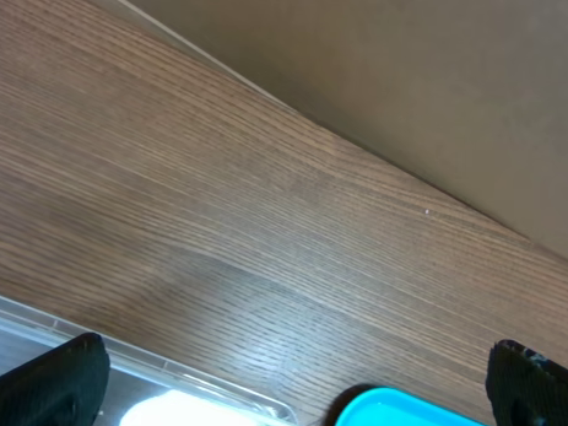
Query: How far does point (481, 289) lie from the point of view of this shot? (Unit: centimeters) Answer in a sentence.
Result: The camera is separated from point (481, 289) by 41.3cm.
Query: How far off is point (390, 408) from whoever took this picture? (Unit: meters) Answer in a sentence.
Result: In camera coordinates, point (390, 408) has a depth of 0.349m.
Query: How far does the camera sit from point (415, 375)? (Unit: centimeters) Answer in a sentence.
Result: Point (415, 375) lies at roughly 36.7cm from the camera.
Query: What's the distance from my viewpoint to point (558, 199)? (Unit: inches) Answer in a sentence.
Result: From the lens, point (558, 199) is about 14.4in away.
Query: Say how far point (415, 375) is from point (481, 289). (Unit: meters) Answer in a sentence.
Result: distance from point (415, 375) to point (481, 289) is roughly 0.121m
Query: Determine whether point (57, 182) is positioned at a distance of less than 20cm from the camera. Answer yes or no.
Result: No
